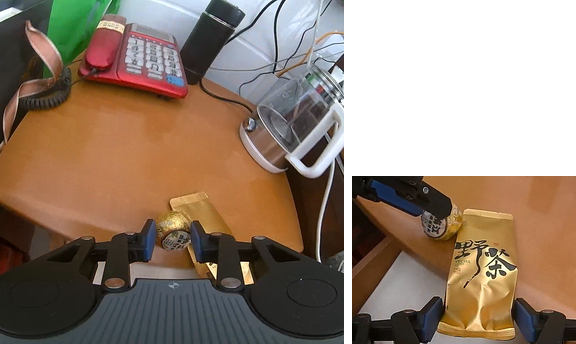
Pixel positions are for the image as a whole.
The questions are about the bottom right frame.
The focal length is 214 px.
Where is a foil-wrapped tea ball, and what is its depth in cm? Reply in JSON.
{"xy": [444, 226], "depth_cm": 18.5}
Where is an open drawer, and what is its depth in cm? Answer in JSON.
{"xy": [361, 281], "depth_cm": 28.5}
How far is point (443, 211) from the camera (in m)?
0.15
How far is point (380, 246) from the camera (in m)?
0.30
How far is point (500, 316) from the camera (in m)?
0.12
